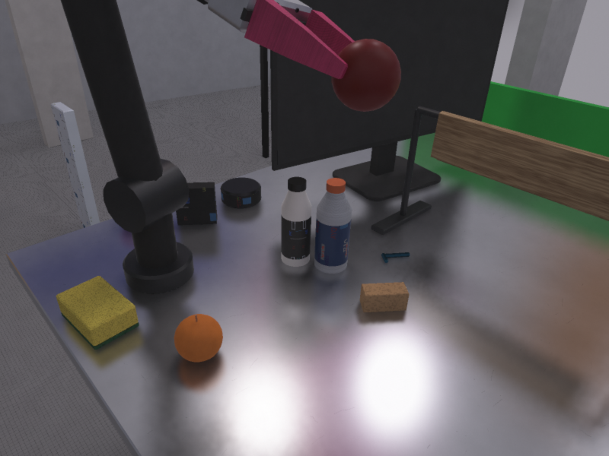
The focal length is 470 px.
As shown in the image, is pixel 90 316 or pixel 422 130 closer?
pixel 90 316

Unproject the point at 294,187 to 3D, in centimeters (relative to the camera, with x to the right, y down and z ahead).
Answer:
(-1.6, -6.4, 74.2)

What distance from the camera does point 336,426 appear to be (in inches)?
21.40

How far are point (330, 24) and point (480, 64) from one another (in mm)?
749

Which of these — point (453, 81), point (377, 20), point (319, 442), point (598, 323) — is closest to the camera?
point (319, 442)

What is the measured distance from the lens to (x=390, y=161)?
1115 millimetres

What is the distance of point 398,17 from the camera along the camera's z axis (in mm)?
924

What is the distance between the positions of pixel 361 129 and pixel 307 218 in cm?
32.8

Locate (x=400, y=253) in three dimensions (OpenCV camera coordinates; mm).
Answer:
(170, 45, 840)

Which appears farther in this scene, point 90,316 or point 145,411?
point 90,316

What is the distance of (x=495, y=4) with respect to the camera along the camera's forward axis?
105.6 centimetres

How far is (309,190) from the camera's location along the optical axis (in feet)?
3.476

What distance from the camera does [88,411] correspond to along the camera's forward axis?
140.6 cm

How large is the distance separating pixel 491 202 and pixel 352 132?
0.342 meters

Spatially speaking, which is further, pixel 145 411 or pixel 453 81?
pixel 453 81

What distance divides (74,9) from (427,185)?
2.567 feet

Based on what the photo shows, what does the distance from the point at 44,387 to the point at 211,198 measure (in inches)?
40.49

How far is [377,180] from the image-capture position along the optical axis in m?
1.089

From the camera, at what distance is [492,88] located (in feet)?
4.189

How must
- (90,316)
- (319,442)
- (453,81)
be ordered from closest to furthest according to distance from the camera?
(319,442) < (90,316) < (453,81)

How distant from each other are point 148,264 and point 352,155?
0.676 m

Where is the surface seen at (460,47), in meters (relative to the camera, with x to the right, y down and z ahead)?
(0.351, -0.406, 1.057)

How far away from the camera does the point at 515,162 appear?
73.2cm
